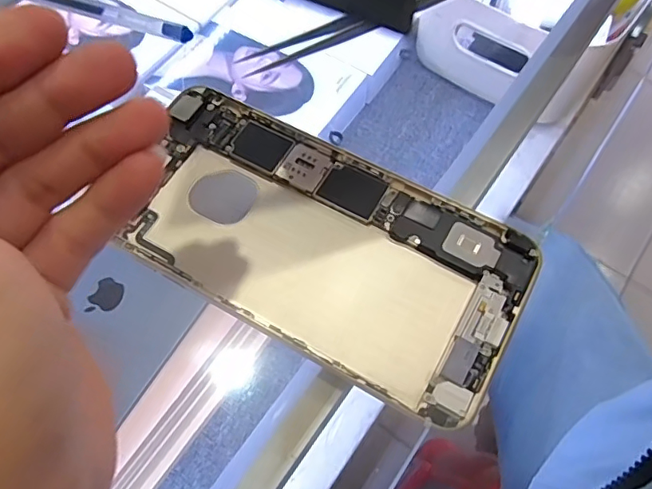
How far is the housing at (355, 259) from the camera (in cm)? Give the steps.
Endpoints: (160, 184), (506, 343)
Actual size ≈ 14.0 cm
Size in the image = sqrt((506 - 160)^2 + (343 - 184)^2) = 381 px
Focal length ≈ 530 px
Depth = focal length * actual size / size in the image = 530 * 14.0 / 381 = 19.5 cm
